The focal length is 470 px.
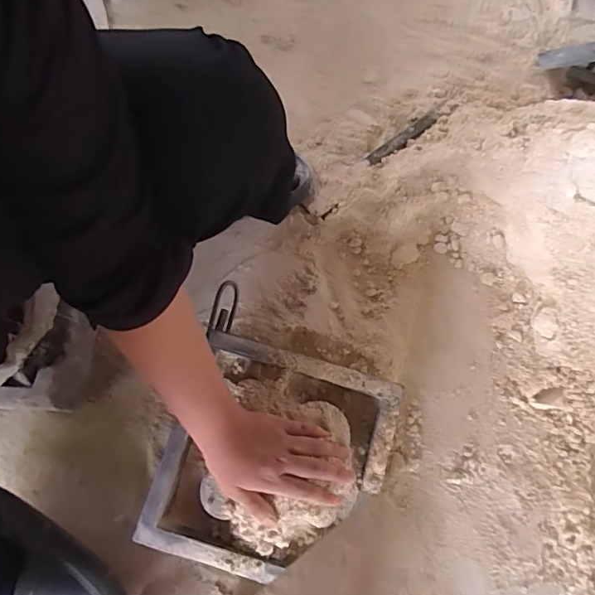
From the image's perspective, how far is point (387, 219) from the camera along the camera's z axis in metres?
0.702

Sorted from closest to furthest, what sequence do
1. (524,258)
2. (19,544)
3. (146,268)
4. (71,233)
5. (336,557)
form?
(71,233), (146,268), (336,557), (19,544), (524,258)

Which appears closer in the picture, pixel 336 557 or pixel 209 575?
pixel 336 557

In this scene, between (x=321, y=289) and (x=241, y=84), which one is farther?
(x=321, y=289)

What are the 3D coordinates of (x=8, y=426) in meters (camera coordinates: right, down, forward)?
(-0.391, 0.175, 0.661)

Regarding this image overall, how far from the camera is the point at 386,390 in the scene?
541 mm

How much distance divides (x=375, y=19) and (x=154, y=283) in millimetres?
723

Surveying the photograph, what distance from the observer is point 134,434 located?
2.149 feet

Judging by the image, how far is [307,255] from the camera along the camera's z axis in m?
0.713

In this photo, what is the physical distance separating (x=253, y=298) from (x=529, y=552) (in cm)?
50.8

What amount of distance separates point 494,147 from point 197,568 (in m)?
0.700

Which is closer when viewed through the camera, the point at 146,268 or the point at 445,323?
the point at 146,268

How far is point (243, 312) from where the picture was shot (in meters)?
0.690

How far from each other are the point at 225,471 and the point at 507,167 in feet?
1.798

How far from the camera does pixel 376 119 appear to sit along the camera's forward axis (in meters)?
0.755

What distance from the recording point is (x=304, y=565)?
1.458 ft

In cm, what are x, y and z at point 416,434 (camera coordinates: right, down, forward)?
(16.6, 19.0, 64.4)

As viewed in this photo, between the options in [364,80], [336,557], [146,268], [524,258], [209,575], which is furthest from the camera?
[364,80]

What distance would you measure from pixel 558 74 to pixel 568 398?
547mm

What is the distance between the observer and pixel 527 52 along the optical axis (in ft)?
2.642

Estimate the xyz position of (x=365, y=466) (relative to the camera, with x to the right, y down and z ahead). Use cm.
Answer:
(7.7, 18.9, 52.2)

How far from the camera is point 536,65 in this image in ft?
2.600

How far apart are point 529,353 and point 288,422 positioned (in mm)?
381
